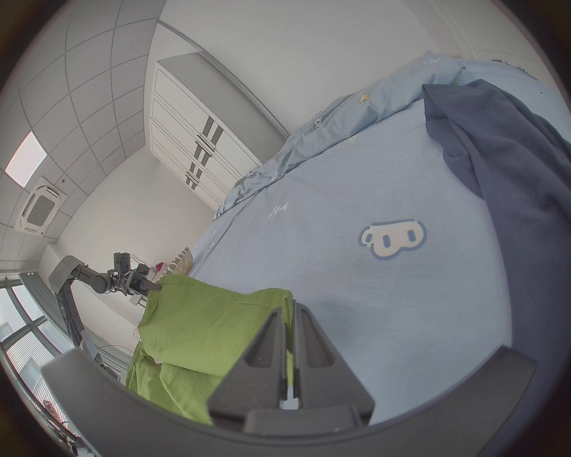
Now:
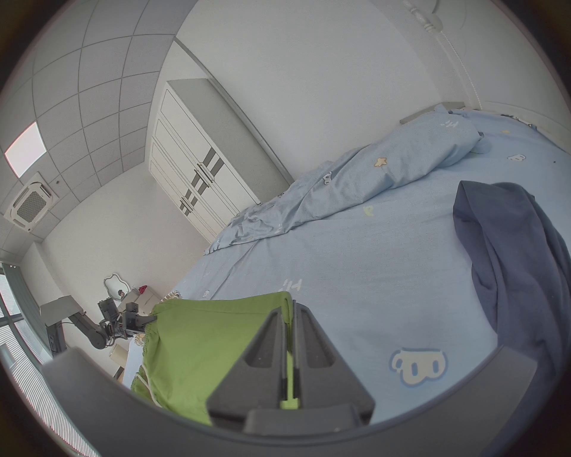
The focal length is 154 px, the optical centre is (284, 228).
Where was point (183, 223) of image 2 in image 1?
[190, 198]
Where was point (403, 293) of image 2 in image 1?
[374, 183]
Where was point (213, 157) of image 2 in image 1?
[212, 125]
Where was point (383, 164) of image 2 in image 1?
[366, 99]
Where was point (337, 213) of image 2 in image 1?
[326, 150]
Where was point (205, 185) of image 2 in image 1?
[208, 155]
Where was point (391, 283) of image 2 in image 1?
[364, 180]
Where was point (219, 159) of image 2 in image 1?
[218, 126]
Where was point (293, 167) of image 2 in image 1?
[293, 128]
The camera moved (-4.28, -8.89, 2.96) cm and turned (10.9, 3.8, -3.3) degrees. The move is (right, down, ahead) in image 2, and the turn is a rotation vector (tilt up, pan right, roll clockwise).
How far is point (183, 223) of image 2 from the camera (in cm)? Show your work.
Same point in image 1: (190, 198)
Lens distortion: too large to triangulate
Depth ≈ 278.5 cm
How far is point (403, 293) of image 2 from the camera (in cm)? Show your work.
Same point in image 1: (374, 183)
Lens distortion: too large to triangulate
Depth ≈ 14.1 cm
